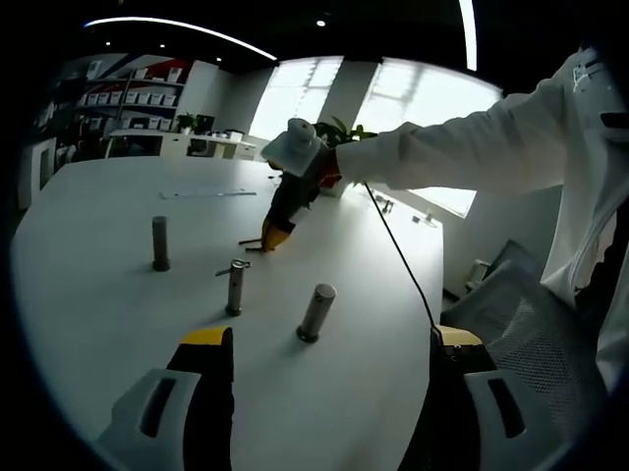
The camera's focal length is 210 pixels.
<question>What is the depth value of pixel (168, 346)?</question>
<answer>Estimated at 124 millimeters.</answer>
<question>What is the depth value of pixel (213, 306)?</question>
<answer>Estimated at 191 millimeters.</answer>
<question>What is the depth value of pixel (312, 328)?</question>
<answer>Estimated at 193 millimeters.</answer>
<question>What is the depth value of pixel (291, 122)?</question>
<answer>Estimated at 236 millimeters.</answer>
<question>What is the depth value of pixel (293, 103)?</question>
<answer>Estimated at 3110 millimeters.</answer>
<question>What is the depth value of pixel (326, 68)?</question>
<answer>Estimated at 2646 millimeters.</answer>
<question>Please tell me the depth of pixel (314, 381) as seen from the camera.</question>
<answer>157 millimeters from the camera.</answer>
